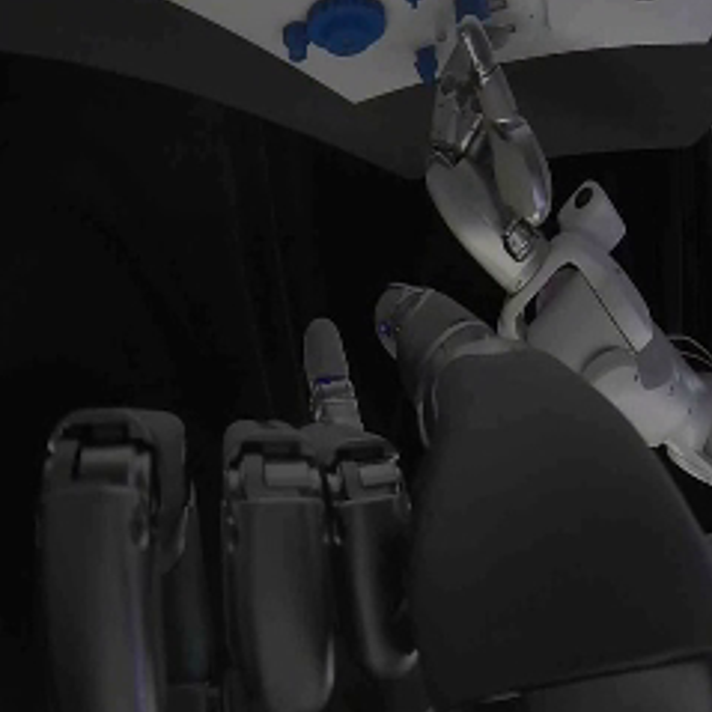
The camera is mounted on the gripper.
I want to know how far the spot at pixel (135, 296) is from the camera. Reply in plain English.
Somewhere near 67.8 cm.
distance from camera to the spot at pixel (504, 34)? Reply in plain English.
29.1 cm from the camera.
From the camera's point of view, is the spot at pixel (630, 81) or the spot at pixel (227, 34) farther away? Reply in plain English.
That would be the spot at pixel (630, 81).
Tell me how far it is between the spot at pixel (504, 34) and the spot at pixel (630, 81). Reply in plain English.
It comes to 21.0 cm.
Is the gap between the camera and the spot at pixel (668, 245) smaller than 200 cm?
Yes
Please determine how far apart the spot at pixel (639, 105) and the spot at pixel (281, 168) are. Reply in plain English.
About 69.2 cm, straight-line.
